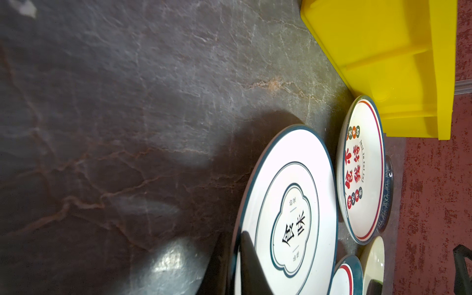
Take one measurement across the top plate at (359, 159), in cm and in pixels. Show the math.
True size ≈ 19.1 cm
Edge pixels: (360, 96), (360, 243)
Size in the image = 243 − 96 = 147 px
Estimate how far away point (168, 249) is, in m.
0.097
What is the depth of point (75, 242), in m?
0.073
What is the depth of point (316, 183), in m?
0.184
